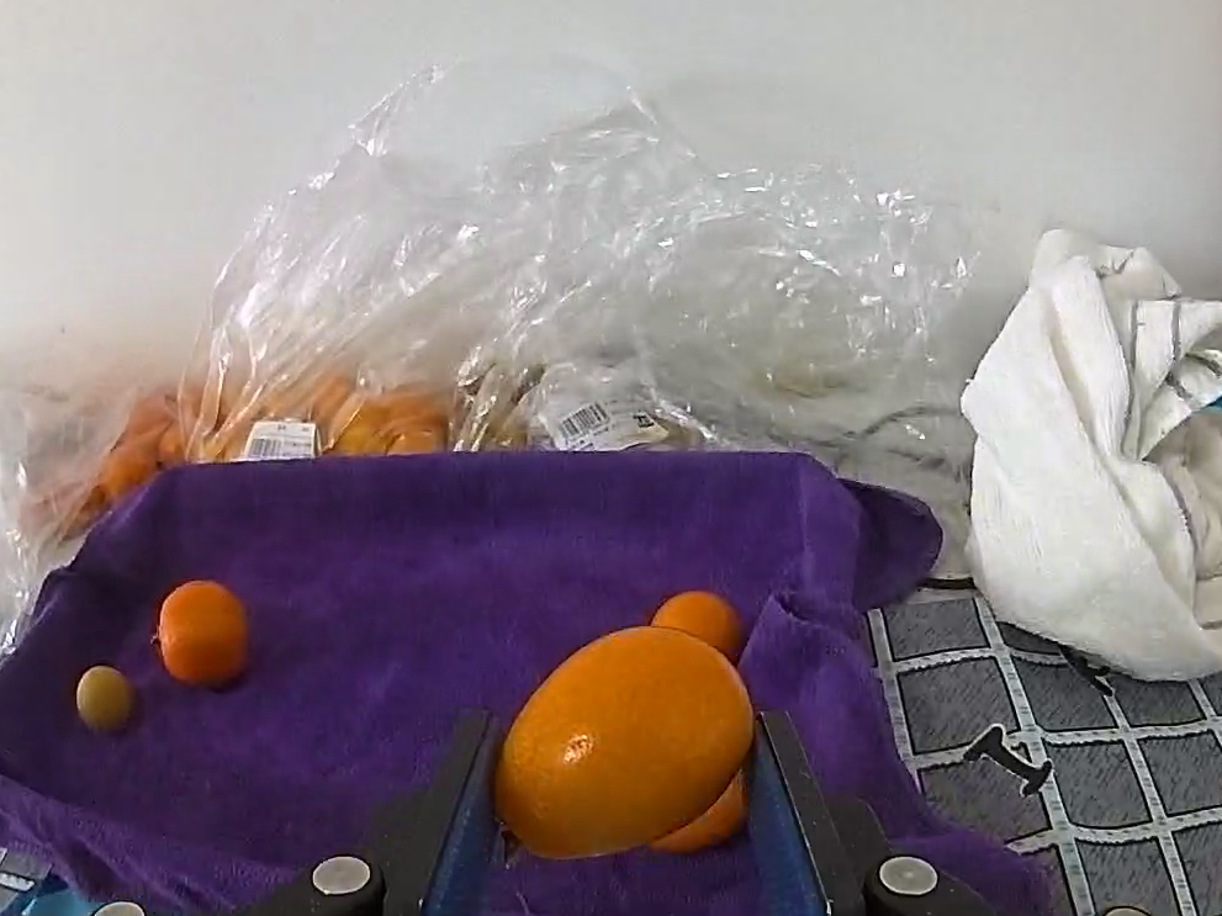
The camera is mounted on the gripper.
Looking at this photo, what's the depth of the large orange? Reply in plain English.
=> Roughly 10.2 cm from the viewpoint.
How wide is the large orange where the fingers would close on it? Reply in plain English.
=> roughly 4.1 cm
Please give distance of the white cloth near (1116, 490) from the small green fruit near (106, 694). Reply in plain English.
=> 37.9 cm or so.
